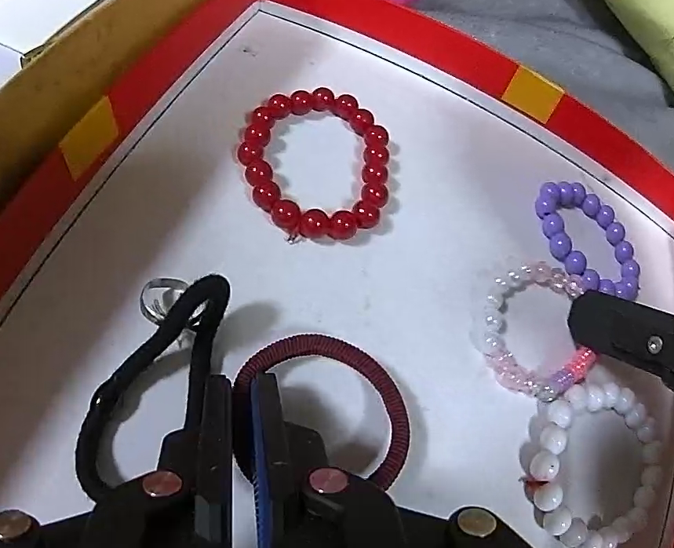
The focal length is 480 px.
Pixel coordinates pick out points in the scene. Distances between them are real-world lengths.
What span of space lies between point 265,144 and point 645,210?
7.91 inches

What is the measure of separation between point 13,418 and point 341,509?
0.320 ft

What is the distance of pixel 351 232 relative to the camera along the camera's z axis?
0.16 metres

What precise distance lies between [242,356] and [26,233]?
0.245 ft

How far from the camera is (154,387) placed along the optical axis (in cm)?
12.5

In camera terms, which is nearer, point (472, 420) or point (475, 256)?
point (472, 420)

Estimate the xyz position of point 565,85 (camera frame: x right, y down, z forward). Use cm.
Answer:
(15.2, -11.5, 26.8)

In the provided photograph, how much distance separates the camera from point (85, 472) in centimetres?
10.7

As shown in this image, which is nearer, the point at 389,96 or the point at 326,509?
the point at 326,509

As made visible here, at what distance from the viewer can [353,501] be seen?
0.251ft

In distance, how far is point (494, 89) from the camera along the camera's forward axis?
0.21 metres

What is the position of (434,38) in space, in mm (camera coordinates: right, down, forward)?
(49, -105, 199)

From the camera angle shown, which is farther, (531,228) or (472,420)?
(531,228)

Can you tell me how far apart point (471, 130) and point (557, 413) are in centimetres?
12.4

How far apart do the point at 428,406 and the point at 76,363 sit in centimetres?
10.5

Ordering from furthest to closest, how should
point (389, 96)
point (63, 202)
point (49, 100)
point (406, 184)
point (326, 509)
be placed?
point (389, 96) → point (406, 184) → point (63, 202) → point (49, 100) → point (326, 509)

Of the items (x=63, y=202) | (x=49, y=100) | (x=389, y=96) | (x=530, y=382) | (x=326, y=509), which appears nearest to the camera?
(x=326, y=509)

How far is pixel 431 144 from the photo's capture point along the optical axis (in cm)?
19.3

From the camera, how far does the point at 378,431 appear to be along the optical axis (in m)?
0.13

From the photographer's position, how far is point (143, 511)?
69 millimetres

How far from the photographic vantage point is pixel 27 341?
0.12 metres

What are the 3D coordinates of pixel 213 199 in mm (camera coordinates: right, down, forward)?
(-41, -25, 155)

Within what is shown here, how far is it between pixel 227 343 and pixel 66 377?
4.8cm
